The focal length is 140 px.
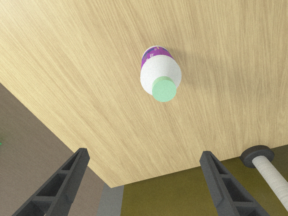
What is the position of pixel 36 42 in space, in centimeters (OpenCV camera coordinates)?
(-21.6, -13.1, 28.2)

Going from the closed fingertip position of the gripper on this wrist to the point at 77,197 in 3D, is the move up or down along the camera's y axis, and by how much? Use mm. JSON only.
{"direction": "down", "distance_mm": 1174}

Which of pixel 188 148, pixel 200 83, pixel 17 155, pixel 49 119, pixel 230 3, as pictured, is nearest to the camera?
pixel 230 3

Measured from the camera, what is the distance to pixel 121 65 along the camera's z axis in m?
0.305

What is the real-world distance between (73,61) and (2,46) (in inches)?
5.55

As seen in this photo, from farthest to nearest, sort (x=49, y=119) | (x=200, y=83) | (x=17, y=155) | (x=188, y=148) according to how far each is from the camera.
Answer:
(x=17, y=155)
(x=188, y=148)
(x=49, y=119)
(x=200, y=83)

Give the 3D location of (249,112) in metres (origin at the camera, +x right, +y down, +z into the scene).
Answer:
(0.277, 0.012, 0.367)

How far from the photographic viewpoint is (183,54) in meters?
0.291

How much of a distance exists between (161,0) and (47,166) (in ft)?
6.247

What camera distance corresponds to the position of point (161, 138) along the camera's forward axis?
1.374ft

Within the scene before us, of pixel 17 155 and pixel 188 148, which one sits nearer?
pixel 188 148

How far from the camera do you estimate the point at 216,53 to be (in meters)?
0.290

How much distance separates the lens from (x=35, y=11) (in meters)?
0.254

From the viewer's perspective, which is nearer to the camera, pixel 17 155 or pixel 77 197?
pixel 17 155

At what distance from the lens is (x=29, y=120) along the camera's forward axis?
1.213m

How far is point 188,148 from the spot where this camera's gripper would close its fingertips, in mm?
368

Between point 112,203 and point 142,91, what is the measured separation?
1251 millimetres

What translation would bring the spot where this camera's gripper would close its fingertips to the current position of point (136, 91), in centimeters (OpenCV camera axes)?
(-1.8, -7.8, 22.4)

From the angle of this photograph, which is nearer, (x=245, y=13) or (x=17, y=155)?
(x=245, y=13)

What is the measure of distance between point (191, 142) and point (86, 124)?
31.4 cm

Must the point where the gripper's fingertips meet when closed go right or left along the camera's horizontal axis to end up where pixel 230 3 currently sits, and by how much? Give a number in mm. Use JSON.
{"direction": "right", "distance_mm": 151}

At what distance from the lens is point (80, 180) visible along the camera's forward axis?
100mm

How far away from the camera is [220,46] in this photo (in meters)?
0.282

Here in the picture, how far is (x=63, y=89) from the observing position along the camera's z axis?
13.26 inches

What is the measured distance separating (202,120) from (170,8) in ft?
0.904

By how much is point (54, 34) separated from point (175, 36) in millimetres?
236

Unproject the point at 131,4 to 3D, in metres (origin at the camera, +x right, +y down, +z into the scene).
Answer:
(-0.022, -0.183, 0.248)
